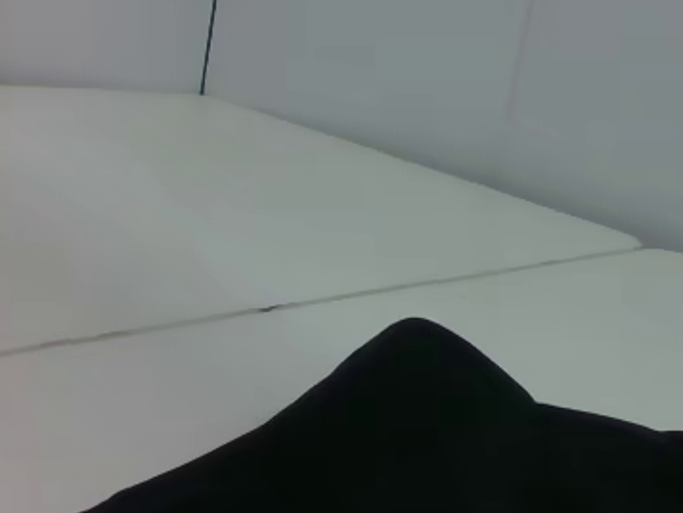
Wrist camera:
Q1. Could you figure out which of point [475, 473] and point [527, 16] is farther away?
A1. Point [527, 16].

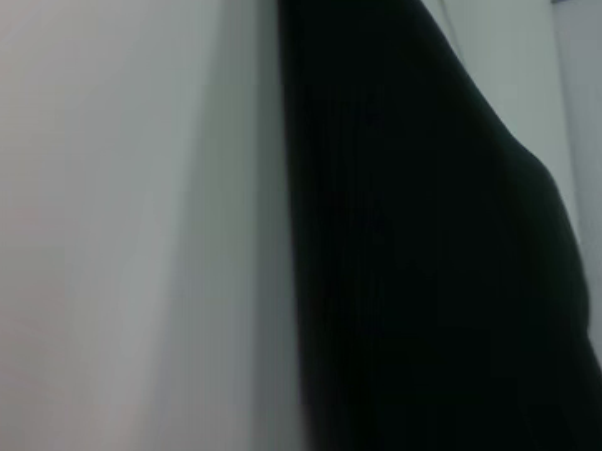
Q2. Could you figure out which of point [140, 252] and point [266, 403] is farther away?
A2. Point [266, 403].

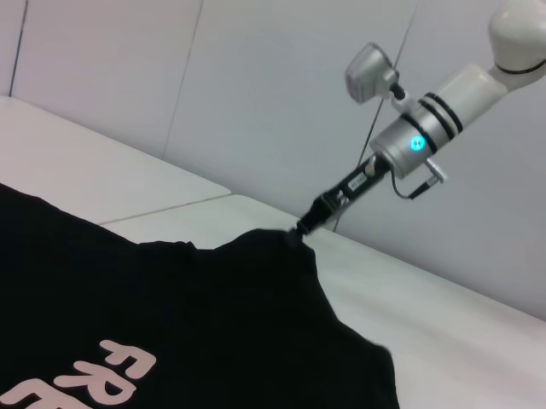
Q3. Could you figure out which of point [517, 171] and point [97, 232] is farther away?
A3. Point [517, 171].

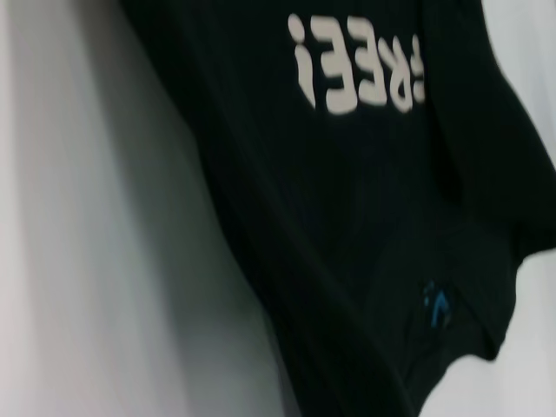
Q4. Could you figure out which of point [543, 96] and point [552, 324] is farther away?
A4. Point [543, 96].

